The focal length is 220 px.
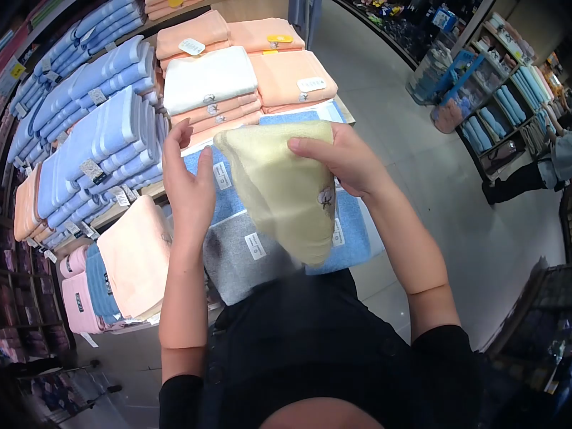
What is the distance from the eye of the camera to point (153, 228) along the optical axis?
329mm

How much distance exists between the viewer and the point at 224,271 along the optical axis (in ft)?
1.331

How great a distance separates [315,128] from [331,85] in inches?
13.03

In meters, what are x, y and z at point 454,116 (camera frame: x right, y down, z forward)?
(1.743, -1.015, 1.613)

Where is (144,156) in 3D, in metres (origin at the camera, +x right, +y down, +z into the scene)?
(-0.265, -0.108, 0.340)

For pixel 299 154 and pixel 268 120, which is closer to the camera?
pixel 299 154

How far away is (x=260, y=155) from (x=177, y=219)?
119 millimetres

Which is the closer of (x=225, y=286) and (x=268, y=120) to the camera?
(x=225, y=286)

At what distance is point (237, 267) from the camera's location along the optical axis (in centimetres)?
40.9

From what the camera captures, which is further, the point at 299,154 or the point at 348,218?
the point at 348,218

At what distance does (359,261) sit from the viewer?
0.435m

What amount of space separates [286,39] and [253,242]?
20.79 inches

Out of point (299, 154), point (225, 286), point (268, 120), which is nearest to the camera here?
point (299, 154)

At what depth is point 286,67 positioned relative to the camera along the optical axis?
1.428ft

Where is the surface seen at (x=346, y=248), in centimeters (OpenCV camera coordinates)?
(12.0, 6.7, 42.1)

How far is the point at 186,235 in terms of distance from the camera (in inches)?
8.84

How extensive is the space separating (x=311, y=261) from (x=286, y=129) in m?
0.165

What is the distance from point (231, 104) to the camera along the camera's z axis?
1.304ft

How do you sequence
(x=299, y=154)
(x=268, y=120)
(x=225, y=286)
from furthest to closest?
(x=268, y=120) > (x=225, y=286) > (x=299, y=154)

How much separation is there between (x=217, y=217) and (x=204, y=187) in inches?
8.46

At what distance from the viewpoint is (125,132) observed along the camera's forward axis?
10.94 inches

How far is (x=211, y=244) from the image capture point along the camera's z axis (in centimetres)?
42.1

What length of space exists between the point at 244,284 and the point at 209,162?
9.86 inches
